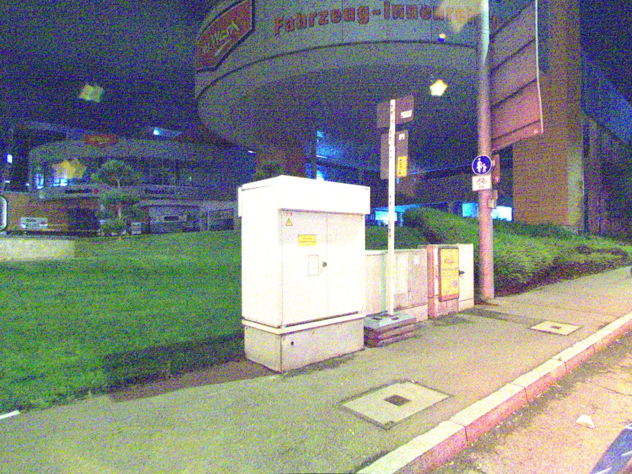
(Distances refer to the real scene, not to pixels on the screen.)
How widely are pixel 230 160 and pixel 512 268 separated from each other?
48.4m

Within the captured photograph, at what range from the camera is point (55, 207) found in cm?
5623

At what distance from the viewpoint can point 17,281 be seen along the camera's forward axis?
5.43m

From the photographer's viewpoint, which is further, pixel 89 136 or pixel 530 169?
pixel 89 136

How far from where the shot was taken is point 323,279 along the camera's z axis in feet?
14.0

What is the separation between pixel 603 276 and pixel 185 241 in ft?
43.3

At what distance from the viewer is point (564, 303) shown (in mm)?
7523

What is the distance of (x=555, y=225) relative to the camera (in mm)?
21797

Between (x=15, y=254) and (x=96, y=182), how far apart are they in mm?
6062

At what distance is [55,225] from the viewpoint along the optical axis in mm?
56205

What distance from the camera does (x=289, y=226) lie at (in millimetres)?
3988

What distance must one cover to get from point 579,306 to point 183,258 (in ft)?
26.7

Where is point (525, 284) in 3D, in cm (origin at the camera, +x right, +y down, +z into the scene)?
(543, 118, 1006)

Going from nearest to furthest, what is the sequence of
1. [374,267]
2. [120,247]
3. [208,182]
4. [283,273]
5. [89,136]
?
[283,273] < [374,267] < [120,247] < [89,136] < [208,182]

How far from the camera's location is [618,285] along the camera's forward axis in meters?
10.2

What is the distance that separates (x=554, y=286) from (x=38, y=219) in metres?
63.2

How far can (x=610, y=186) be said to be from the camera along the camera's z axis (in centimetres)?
3554

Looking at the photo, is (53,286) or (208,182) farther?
(208,182)

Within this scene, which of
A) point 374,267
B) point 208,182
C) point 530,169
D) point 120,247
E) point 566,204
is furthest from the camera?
point 208,182

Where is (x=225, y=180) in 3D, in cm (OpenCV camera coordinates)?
(-1215, -732, 5280)

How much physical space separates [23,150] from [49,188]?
9.30m

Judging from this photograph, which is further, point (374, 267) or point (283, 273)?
point (374, 267)

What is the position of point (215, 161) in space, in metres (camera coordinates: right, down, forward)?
(-13.23, -9.54, 51.90)
